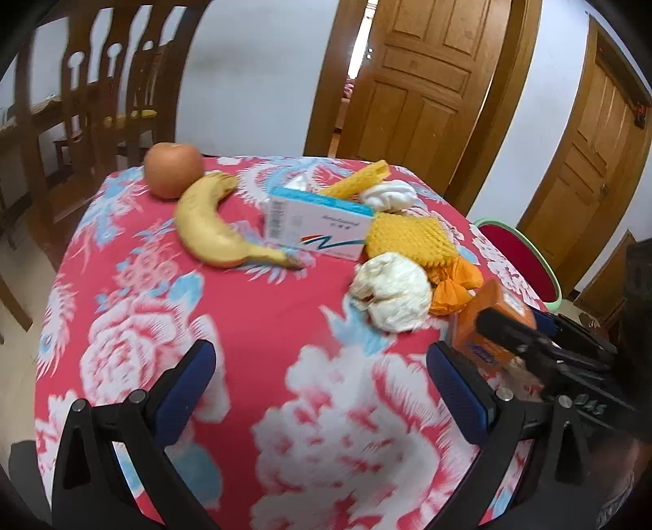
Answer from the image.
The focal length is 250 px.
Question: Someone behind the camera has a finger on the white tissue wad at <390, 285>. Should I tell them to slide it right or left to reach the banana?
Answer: left

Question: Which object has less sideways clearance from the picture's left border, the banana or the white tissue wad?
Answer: the banana

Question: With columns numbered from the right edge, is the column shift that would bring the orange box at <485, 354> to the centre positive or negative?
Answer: positive

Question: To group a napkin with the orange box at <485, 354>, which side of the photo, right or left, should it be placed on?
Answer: right

